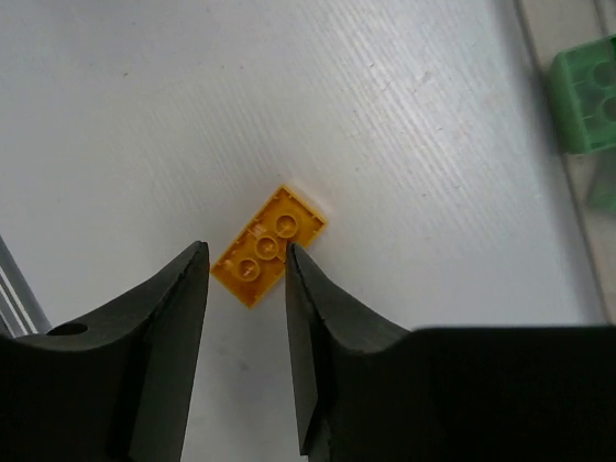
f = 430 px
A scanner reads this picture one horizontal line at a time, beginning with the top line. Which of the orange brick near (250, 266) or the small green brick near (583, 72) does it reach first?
The small green brick
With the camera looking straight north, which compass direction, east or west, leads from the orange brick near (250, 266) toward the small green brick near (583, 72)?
East
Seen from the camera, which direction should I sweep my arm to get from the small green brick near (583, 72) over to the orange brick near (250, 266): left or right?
Left
